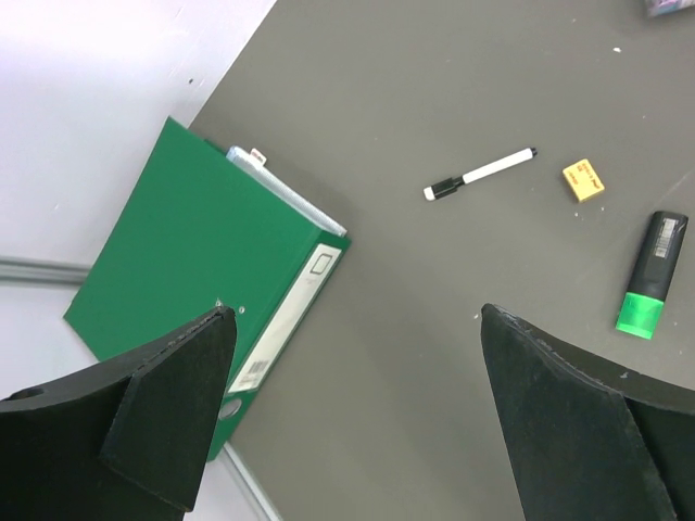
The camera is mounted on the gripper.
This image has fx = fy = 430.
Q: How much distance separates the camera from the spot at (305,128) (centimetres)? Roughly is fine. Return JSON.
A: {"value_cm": 53}
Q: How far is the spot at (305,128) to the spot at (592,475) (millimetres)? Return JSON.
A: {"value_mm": 504}
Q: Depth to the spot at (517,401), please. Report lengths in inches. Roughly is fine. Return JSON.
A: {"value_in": 4}
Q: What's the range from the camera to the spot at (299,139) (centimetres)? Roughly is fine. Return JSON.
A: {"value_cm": 53}
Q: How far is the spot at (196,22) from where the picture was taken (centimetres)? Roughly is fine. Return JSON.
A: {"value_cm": 52}
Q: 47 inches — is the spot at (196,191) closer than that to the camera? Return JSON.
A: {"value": true}
